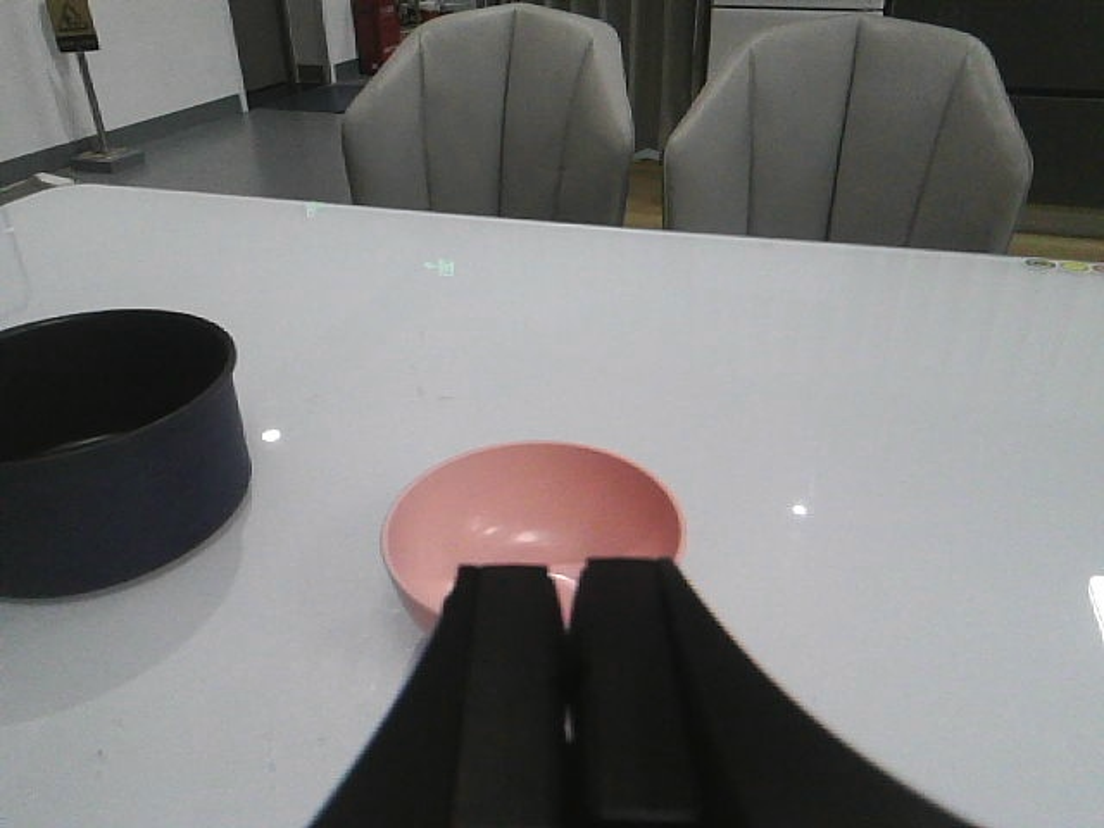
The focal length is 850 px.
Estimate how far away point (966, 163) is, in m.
1.14
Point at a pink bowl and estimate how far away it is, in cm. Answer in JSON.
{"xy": [549, 504], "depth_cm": 43.4}
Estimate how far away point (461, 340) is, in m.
0.68
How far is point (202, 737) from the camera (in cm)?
35.4
